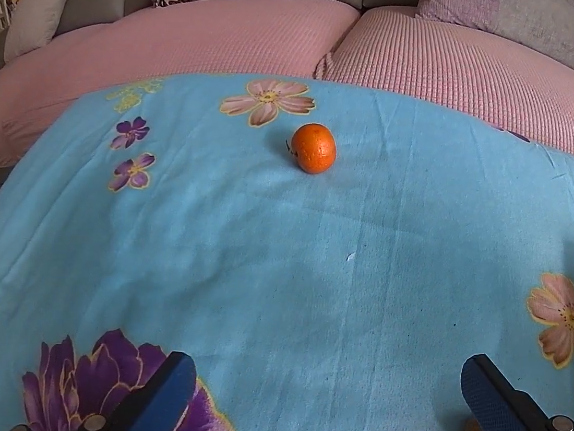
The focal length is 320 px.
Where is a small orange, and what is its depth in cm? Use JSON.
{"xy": [313, 143], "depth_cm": 20.9}
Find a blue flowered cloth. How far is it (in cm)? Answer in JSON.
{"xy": [330, 303], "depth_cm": 17.6}
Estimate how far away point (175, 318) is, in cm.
16.4
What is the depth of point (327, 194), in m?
0.22
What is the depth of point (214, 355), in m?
0.15
